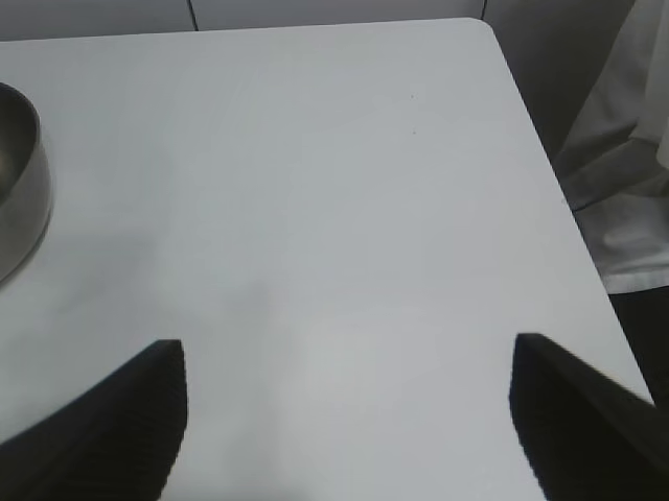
viewer distance to the point at (353, 468):
316 millimetres
measured depth of the point at (143, 119):
519 millimetres
the point at (432, 408) distance to camera:
342 millimetres
camera range to the point at (520, 457):
324 millimetres
the point at (109, 231) depth estimate:
426 millimetres
farther object (the point at (207, 190) | the point at (510, 301)):
the point at (207, 190)
